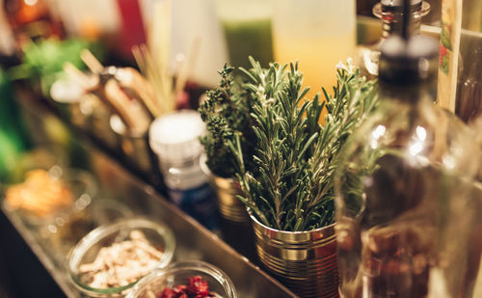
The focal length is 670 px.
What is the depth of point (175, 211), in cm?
67.3
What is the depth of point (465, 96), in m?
0.520
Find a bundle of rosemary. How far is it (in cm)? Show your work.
Position in the image: (286, 140)
Endpoints: (275, 227), (296, 65)
Size in pixels = sqrt((296 - 275)**2 + (227 - 65)**2) = 163 px
Physical size ~ 12.5 cm
Distance from the camera = focal length * physical size / size in pixels = 670 * 12.5 / 163 = 51.4 cm
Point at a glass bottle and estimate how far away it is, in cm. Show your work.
Position in the image: (399, 179)
Endpoints: (380, 295), (422, 37)
Size in pixels = sqrt((422 - 380)**2 + (295 - 37)**2) = 261 px
Physical size ~ 18.1 cm
Distance from the camera = focal length * physical size / size in pixels = 670 * 18.1 / 261 = 46.5 cm
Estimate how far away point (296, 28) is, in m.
0.576
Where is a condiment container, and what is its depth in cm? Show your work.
Position in the image: (184, 163)
Endpoints: (169, 114), (206, 227)
Size in pixels = sqrt((206 - 169)**2 + (227 - 114)**2) = 119 px
Physical size ~ 12.1 cm
Distance from the camera = focal length * physical size / size in pixels = 670 * 12.1 / 119 = 68.1 cm
